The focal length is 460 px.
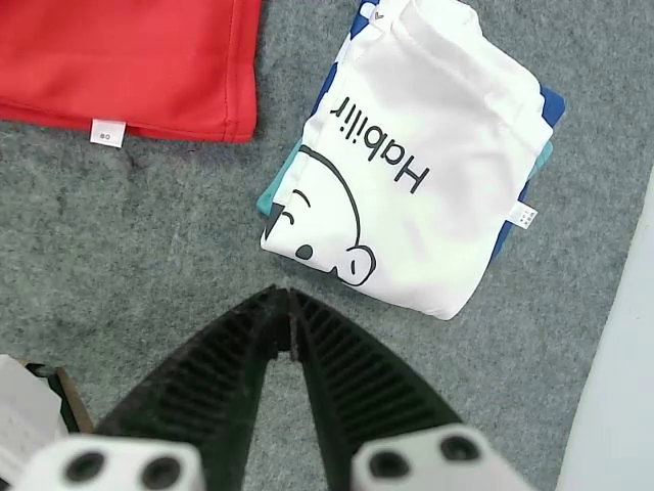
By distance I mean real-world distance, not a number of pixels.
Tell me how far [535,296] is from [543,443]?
152 millimetres

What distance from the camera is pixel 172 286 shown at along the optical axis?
11.06 inches

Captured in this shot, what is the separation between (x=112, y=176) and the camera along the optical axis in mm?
259

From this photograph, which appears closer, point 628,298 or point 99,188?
point 99,188

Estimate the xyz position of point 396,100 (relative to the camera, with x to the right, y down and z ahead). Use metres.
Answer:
(0.043, -0.079, 0.263)

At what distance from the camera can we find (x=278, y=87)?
28.8cm

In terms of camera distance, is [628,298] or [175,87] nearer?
[175,87]

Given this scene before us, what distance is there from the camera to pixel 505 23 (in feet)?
1.164

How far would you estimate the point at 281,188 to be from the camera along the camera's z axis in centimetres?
27.3

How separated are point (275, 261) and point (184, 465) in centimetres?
23.5

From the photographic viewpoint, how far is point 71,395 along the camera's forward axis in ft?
0.862

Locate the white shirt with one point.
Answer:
[410, 194]

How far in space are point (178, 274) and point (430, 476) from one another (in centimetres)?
23.4

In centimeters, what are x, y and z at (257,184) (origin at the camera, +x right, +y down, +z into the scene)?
(-4.0, -3.5, 29.2)

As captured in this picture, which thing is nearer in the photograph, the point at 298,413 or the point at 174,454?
the point at 174,454

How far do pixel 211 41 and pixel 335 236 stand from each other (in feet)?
0.419

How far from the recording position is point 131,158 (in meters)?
0.261

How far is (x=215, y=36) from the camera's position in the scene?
0.255m
